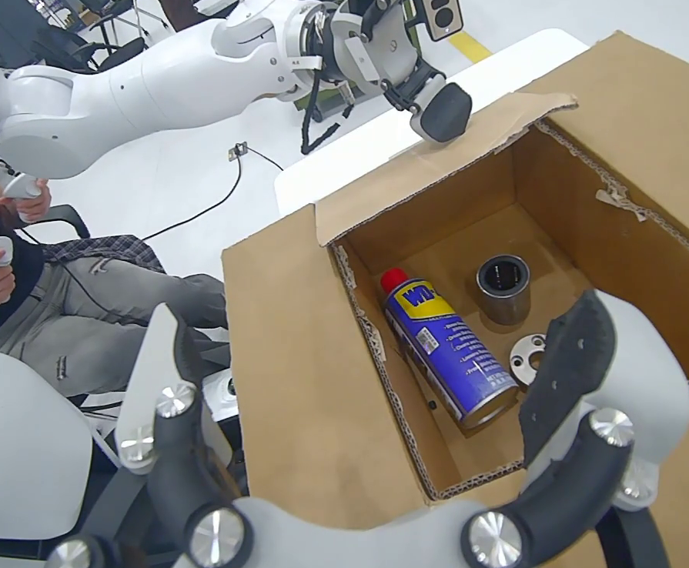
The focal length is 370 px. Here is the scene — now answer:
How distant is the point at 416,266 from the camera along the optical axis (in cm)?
48.9

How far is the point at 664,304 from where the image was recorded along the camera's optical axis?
0.866 ft

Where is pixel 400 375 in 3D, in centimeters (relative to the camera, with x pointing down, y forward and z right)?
(8.2, 32.3, 4.7)

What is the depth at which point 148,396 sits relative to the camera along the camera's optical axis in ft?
0.296

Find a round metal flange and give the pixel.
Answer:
(532, 357)

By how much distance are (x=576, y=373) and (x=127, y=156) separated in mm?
2931

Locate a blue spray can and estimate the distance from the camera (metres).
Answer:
(448, 349), 0.349 metres

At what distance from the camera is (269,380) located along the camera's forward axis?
30.6cm

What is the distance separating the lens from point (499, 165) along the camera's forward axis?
41.4 centimetres

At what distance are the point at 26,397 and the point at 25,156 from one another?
268 millimetres

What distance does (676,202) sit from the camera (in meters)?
0.233

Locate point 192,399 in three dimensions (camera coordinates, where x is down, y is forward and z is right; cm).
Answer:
(2.7, 8.7, -3.5)

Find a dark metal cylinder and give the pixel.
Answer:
(504, 286)

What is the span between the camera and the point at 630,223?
26.8 centimetres

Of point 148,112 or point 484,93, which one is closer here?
point 148,112

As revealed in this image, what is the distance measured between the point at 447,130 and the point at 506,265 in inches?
5.78

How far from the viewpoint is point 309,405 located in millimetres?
280

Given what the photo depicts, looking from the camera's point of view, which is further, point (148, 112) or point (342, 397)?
point (148, 112)

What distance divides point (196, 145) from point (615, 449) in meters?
2.467

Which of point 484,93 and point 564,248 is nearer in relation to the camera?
point 564,248
